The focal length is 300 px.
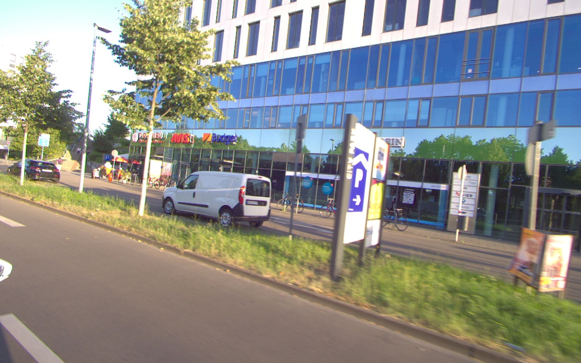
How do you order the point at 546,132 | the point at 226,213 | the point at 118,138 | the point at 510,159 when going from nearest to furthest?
the point at 546,132
the point at 226,213
the point at 510,159
the point at 118,138

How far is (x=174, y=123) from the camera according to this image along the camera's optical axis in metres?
9.46

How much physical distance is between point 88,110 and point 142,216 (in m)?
6.73

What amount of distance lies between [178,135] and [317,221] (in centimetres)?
1892

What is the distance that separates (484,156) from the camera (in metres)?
15.6

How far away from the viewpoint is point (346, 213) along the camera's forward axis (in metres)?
5.36

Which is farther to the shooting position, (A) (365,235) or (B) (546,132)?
(A) (365,235)

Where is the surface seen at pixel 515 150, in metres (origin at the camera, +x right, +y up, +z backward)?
(11.17, 1.87, -14.95)

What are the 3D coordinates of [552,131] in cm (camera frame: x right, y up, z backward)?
(425, 91, -487)

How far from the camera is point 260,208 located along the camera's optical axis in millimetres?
10416

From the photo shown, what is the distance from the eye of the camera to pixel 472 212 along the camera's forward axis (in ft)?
50.1

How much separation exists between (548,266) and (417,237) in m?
8.62

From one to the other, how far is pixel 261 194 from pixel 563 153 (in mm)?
14326

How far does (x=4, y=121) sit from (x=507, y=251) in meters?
23.1

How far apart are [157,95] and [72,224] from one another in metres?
4.43

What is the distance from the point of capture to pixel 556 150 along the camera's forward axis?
1410 cm

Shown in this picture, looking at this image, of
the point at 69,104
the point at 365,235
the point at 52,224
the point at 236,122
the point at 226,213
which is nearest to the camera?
the point at 365,235

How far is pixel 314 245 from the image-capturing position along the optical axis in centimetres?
765

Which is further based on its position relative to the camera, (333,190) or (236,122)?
(236,122)

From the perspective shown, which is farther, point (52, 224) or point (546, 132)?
point (52, 224)

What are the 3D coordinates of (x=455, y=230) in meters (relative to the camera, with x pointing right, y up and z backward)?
(8.60, -2.06, -15.72)

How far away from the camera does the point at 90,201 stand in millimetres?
11160

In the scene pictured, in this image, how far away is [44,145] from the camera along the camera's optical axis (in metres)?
38.9
